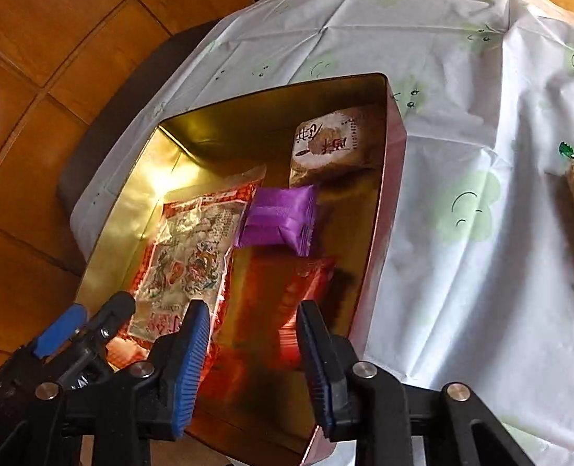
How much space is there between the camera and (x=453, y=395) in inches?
2.79

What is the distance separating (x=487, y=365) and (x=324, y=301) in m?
0.119

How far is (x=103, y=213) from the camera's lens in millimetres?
425

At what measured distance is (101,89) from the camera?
718mm

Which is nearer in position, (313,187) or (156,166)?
(313,187)

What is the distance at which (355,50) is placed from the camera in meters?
0.323

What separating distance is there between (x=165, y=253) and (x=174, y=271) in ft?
0.116

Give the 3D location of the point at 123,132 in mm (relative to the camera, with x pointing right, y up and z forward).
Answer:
(-310, 194, 536)

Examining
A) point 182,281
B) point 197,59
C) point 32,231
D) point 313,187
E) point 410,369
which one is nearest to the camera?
point 410,369

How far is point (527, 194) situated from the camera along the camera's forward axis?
17.7 centimetres

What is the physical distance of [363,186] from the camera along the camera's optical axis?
0.799 feet

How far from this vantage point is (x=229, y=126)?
0.334 m

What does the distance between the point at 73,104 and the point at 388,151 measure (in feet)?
2.778

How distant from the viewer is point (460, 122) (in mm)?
223

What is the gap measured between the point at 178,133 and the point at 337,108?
0.672ft

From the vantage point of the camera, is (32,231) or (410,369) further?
(32,231)

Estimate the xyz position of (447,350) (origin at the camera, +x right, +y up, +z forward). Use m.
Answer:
(0.099, -0.071, 0.169)

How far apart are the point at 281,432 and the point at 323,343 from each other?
0.135 m

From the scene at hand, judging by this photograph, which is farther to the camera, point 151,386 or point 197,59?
point 197,59

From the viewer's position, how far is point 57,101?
634 mm

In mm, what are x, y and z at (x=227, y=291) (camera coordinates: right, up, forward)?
(-46, -46, 246)

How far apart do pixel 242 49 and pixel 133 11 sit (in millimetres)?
557

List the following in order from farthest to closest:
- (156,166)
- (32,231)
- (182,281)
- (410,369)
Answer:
(32,231) → (156,166) → (182,281) → (410,369)
